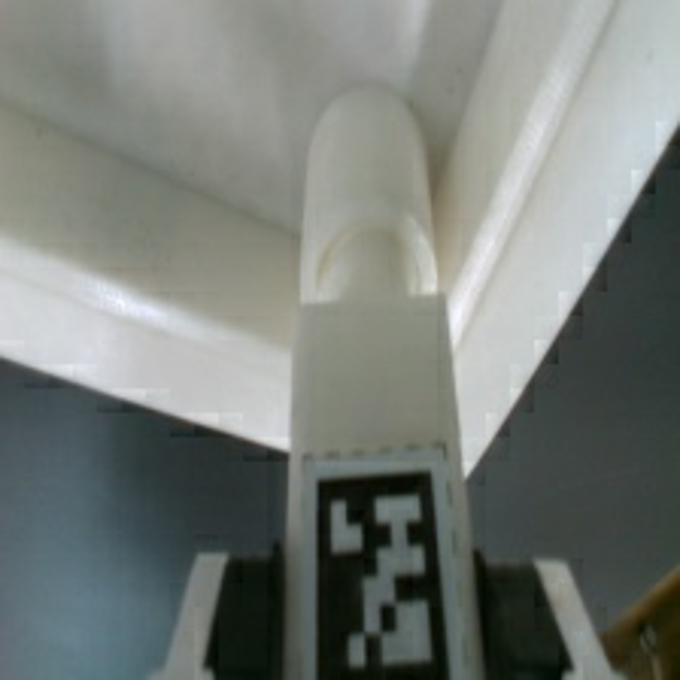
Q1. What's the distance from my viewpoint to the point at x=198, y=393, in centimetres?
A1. About 13.2 cm from the camera.

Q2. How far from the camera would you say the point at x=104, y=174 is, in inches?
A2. Depth: 4.8 in.

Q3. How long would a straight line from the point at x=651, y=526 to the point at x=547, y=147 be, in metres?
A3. Somewhere around 0.174 m.

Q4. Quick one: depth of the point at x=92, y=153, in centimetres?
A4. Estimated at 12.4 cm.

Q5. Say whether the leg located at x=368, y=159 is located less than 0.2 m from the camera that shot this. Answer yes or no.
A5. Yes.

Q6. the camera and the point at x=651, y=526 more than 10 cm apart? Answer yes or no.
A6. Yes.

